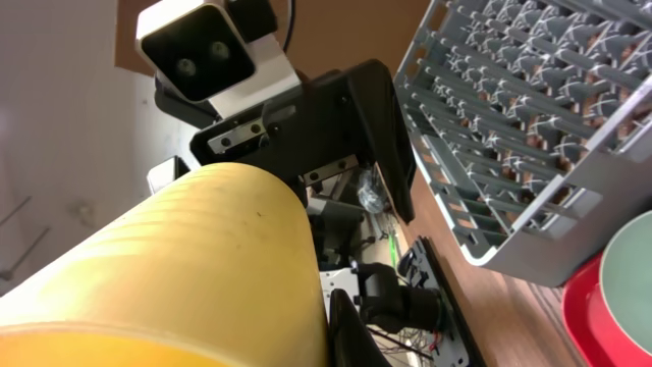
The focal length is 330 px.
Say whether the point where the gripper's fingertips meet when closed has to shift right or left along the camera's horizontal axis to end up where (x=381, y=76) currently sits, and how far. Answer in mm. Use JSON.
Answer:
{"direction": "right", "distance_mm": 28}

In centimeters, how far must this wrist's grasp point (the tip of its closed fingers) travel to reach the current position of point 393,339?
46.4

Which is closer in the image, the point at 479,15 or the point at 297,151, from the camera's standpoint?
the point at 297,151

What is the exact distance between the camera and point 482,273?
18.87 inches

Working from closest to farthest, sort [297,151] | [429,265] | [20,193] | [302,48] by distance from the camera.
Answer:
1. [297,151]
2. [429,265]
3. [302,48]
4. [20,193]

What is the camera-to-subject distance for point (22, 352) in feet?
0.240

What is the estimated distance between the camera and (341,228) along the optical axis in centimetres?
281.5

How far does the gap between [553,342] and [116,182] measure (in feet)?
9.124

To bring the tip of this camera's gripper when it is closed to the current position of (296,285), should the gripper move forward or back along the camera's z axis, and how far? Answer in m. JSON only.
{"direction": "back", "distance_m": 0.023}

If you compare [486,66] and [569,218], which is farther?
[486,66]

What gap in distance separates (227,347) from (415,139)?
588 mm

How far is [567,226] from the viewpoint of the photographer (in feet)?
1.039

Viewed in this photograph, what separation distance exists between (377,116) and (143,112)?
2536 mm

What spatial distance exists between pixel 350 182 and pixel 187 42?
8.341 feet

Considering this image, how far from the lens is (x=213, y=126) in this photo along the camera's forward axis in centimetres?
19.8

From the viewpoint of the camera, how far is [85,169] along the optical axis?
2.408 metres

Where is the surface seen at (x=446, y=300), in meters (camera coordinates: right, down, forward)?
(0.190, 0.180, 0.505)

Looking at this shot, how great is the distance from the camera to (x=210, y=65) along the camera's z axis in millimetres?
158

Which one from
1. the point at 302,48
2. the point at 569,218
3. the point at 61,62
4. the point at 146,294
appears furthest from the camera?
the point at 61,62

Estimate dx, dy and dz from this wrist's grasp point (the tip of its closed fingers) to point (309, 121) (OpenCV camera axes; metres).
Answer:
(-0.007, -0.069, 0.091)

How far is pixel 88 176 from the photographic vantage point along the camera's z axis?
7.969 ft

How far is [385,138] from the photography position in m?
0.138

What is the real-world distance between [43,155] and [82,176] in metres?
0.281

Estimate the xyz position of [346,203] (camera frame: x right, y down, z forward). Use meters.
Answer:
(0.199, 0.169, 2.733)

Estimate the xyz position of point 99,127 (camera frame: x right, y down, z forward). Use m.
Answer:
(-1.573, -0.387, 2.308)

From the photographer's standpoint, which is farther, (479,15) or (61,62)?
(61,62)

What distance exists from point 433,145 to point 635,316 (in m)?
0.370
